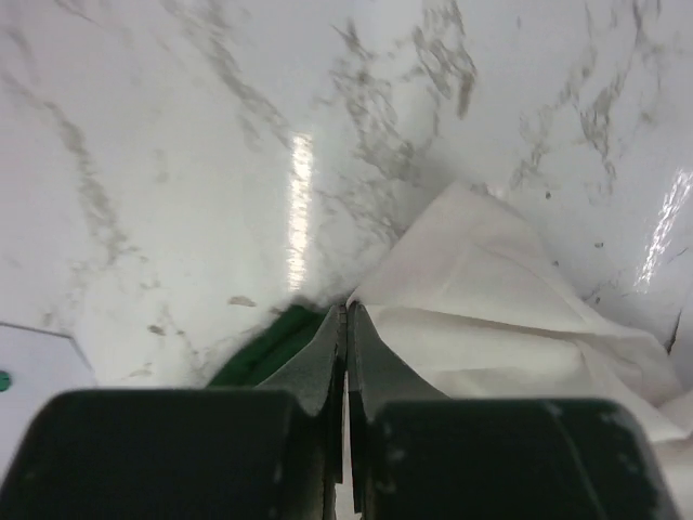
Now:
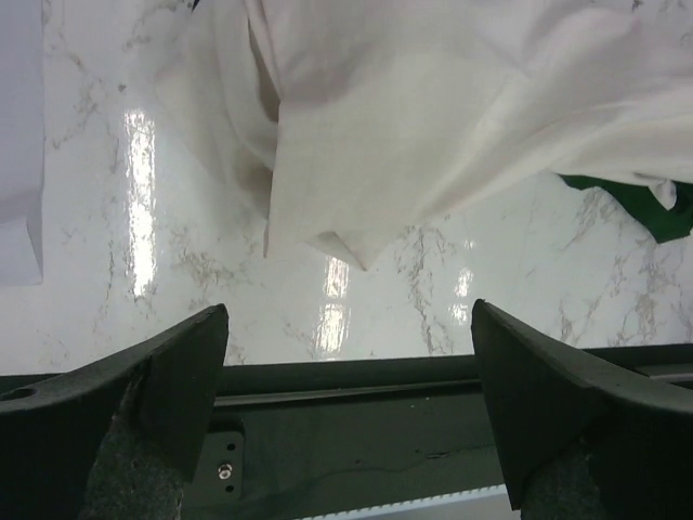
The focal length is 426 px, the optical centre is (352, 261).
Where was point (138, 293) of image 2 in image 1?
out of view
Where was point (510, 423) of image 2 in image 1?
on the gripper
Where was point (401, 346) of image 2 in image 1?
out of view
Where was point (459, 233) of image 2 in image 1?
out of view
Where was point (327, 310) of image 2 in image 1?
out of view
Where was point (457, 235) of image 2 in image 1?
out of view
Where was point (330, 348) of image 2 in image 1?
out of view
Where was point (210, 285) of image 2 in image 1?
out of view
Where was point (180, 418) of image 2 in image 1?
on the gripper
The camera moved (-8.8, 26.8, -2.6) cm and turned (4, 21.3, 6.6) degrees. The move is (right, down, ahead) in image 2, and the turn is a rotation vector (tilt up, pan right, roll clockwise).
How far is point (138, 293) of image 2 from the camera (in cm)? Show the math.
Match in image 1: out of view, so can't triangulate
Estimated depth: about 28.4 cm
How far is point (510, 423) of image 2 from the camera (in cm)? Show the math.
Match in image 1: it moves with the camera, so can't triangulate
Estimated depth: about 11.7 cm
